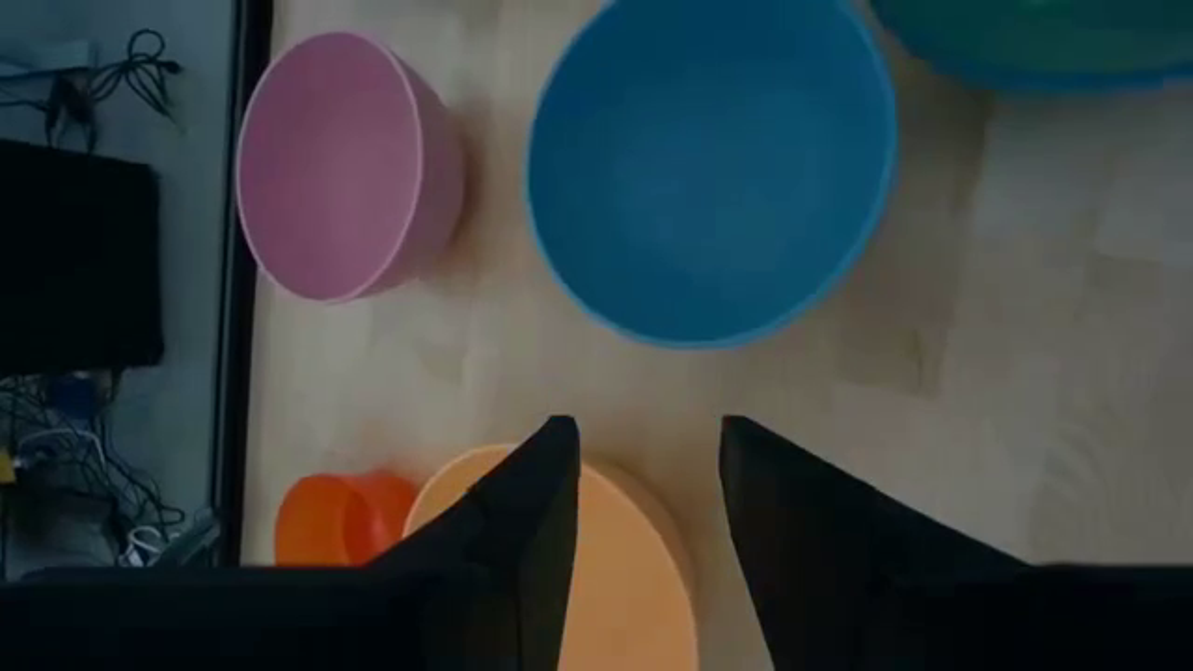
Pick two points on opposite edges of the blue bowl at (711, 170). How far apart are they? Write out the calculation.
Real size: about 14.7 cm
Edges: (528, 174), (890, 174)
Size in the image = 890 - 528 = 362 px
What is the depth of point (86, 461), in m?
2.145
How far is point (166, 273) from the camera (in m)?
1.858
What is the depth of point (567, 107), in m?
0.270
